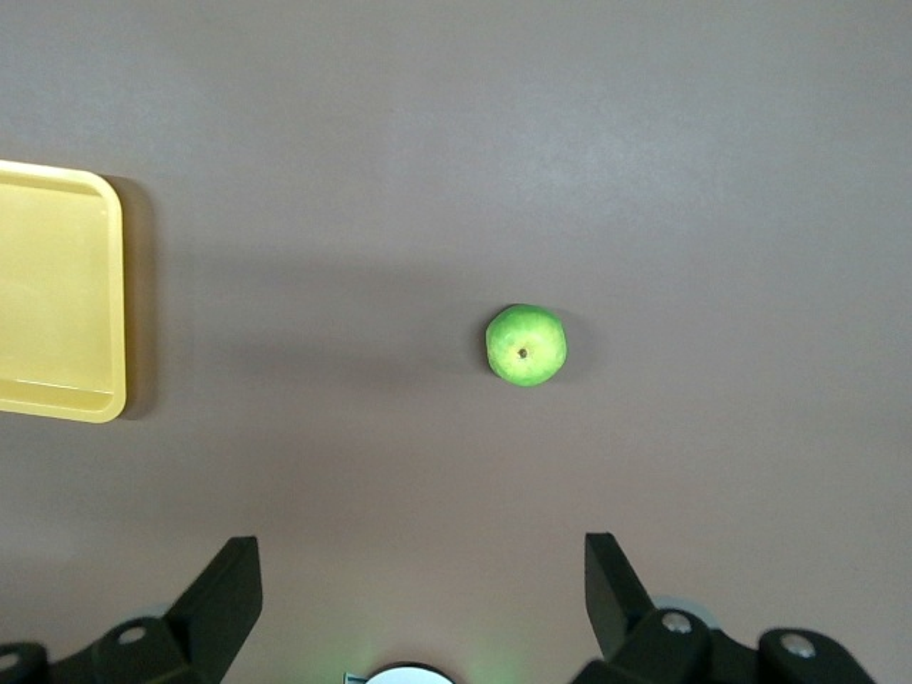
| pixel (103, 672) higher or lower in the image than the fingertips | lower |
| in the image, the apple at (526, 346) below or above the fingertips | above |
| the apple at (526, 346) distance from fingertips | 14 in |
